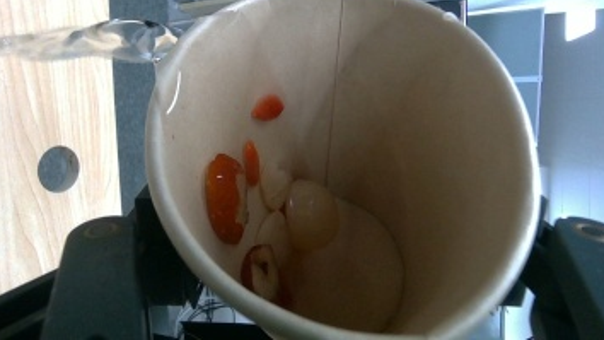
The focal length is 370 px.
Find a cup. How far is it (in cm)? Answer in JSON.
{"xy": [338, 161], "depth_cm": 15.7}
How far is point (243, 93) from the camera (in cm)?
11.2
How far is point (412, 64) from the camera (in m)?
0.11
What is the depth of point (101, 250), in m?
0.06
